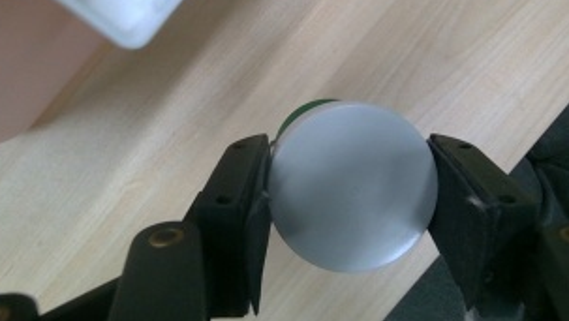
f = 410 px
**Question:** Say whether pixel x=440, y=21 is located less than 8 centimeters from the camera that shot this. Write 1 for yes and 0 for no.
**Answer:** 0

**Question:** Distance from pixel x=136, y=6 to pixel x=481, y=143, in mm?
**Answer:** I get 186 millimeters.

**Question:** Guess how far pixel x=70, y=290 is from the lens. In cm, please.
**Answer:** Estimated at 20.0 centimeters.

